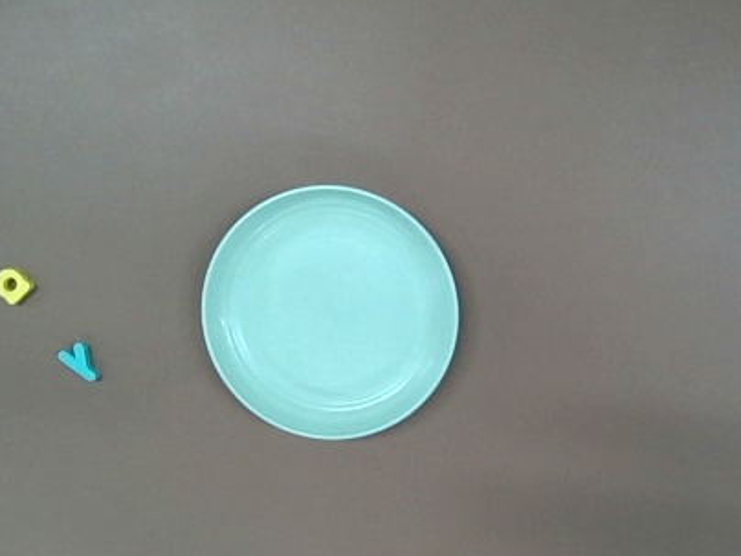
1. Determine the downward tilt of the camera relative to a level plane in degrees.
83°
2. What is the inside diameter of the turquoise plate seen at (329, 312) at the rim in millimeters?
188mm
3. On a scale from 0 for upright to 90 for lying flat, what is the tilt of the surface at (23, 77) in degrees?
90°
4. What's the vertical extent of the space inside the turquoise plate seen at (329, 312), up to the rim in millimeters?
18mm
